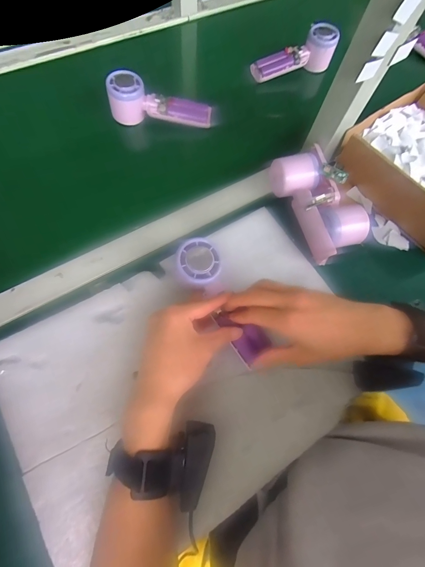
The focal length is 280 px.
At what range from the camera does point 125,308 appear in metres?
0.347

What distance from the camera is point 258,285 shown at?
0.304 metres

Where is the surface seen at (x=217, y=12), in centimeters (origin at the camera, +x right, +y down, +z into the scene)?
(1.1, -56.5, 58.2)

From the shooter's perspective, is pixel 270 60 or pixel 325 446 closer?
pixel 325 446

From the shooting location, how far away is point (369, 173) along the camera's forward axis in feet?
1.349

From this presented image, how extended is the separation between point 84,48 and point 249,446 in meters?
0.728

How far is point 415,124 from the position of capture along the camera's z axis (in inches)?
17.29

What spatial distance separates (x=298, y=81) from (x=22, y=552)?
0.840 metres

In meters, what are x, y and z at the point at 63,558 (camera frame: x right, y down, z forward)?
(-0.138, 0.254, 0.258)

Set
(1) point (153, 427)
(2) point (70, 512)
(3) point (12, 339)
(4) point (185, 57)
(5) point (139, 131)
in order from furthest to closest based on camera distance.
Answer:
(4) point (185, 57)
(5) point (139, 131)
(3) point (12, 339)
(2) point (70, 512)
(1) point (153, 427)

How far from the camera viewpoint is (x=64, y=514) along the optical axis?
0.268 metres

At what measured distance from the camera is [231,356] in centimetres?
32.6

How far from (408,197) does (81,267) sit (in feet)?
1.502

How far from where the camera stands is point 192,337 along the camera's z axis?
0.276m

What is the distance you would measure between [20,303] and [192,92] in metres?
0.630

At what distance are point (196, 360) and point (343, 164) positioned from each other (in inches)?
14.90

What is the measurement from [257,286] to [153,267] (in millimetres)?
144

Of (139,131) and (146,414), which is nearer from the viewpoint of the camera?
(146,414)

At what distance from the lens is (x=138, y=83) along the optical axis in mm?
435

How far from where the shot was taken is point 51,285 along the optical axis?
363 millimetres

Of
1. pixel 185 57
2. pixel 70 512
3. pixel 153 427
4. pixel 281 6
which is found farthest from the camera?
pixel 185 57

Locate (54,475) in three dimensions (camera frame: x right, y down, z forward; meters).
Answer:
(-0.156, 0.189, 0.276)

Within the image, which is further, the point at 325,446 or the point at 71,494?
the point at 325,446
